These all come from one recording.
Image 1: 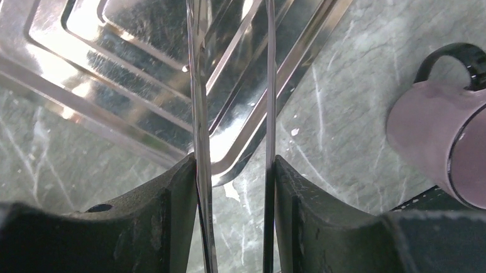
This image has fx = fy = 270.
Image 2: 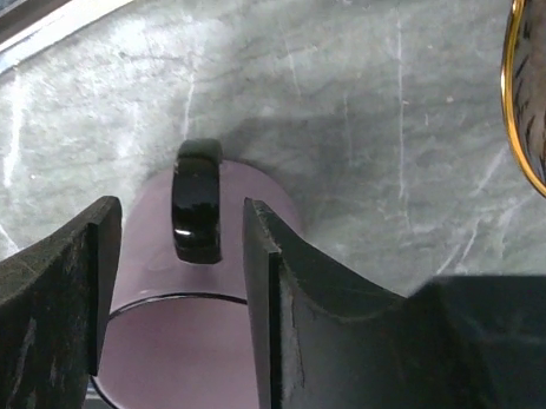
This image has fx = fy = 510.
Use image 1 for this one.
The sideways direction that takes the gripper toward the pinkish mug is right.
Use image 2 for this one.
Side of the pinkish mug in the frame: left.
